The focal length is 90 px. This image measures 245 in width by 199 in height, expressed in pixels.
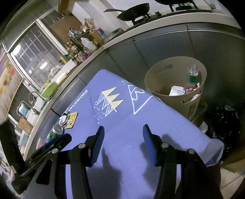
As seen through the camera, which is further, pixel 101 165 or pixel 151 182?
pixel 101 165

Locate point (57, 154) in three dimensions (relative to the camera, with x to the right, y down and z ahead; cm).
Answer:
(-6.0, 4.4, 6.1)

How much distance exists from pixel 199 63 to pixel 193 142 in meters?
0.26

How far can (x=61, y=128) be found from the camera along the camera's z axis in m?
0.37

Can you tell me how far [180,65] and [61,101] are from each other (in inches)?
34.51

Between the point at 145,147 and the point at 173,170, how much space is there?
0.354 feet

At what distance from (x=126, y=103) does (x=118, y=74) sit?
0.78 metres

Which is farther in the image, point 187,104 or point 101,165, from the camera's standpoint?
point 187,104

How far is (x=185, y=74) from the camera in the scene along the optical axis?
0.30 m

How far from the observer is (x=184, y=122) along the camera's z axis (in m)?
0.14

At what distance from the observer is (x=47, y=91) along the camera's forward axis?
0.77 metres

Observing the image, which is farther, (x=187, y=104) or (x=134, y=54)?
(x=134, y=54)

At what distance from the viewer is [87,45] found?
3.039ft

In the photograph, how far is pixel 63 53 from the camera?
3.280ft

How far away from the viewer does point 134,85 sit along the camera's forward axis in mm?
255

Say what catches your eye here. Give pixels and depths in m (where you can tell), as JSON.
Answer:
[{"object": "beige bin", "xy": [176, 79], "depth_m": 0.349}, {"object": "plastic bottle", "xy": [193, 75], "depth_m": 0.225}, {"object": "yellow wrapper", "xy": [71, 119], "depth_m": 0.383}, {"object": "black bag", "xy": [223, 122]}, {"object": "crushed green can", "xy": [55, 132], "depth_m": 0.324}]

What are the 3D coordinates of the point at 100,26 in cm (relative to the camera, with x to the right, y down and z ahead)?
(-29.7, -99.9, 86.3)

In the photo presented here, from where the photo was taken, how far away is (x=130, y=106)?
22.8cm
